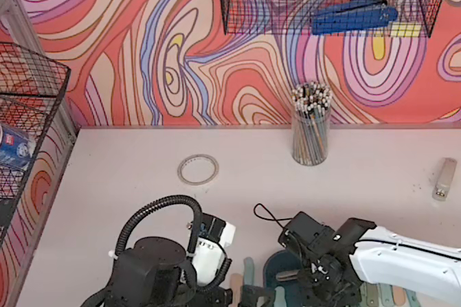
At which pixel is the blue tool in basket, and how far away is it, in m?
(377, 12), 0.879 m
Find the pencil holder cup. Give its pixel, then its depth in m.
(310, 102), 1.018 m
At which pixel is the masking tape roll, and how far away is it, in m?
(198, 169), 1.151 m
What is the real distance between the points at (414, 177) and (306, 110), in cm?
31.2
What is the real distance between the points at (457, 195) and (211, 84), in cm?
61.2
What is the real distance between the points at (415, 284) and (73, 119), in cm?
96.0
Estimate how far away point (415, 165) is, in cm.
115.5
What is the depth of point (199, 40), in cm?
108.9
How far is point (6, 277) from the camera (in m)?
0.996
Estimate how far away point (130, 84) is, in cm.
117.0
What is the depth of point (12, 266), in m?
1.019
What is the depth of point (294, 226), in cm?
75.1
